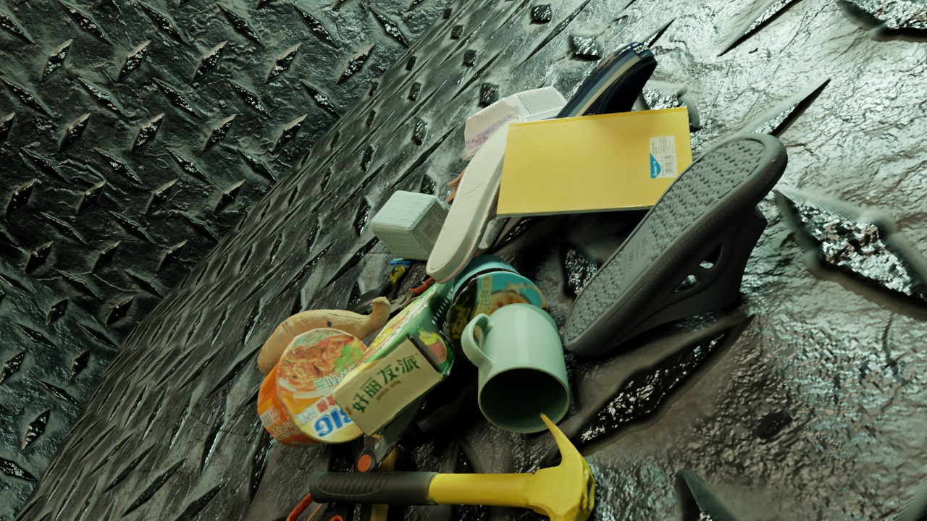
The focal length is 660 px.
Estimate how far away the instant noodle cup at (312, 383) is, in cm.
88.5
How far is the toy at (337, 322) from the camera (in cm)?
98.5
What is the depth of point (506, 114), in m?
0.965
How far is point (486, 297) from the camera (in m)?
0.694
